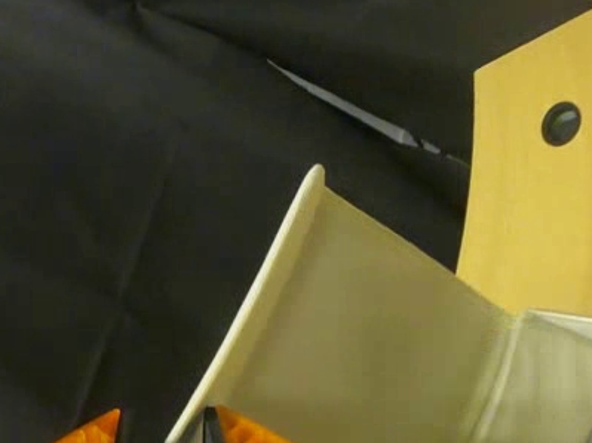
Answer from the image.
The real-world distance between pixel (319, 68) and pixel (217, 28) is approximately 0.204 metres.
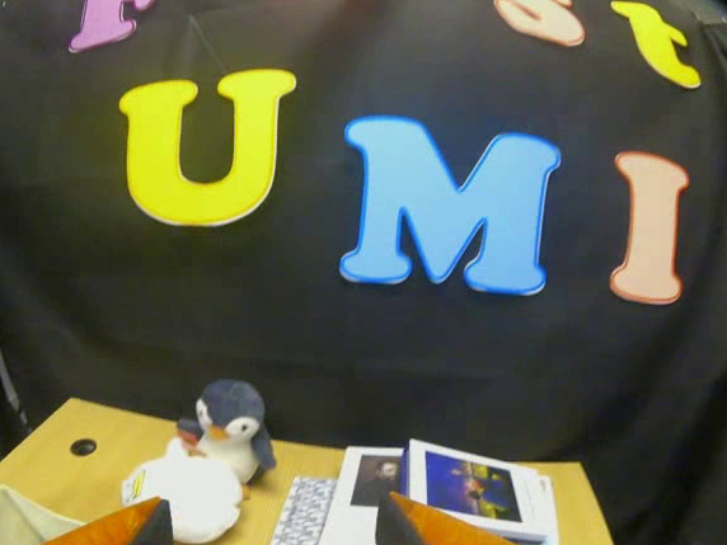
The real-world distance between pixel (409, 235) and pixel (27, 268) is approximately 0.837 metres.
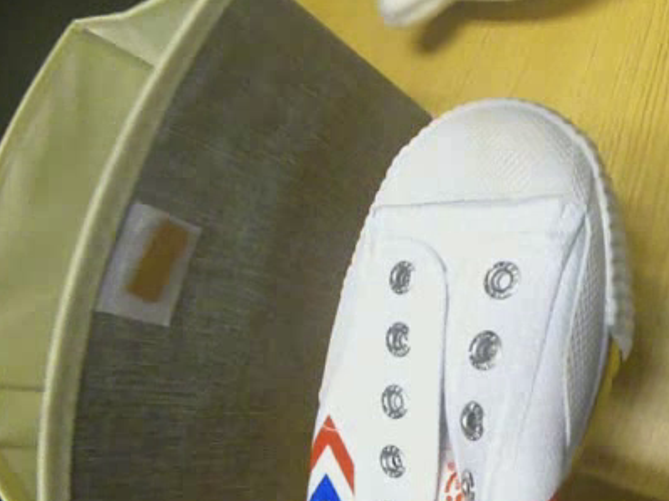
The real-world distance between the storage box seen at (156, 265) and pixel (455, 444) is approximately 0.131 metres.
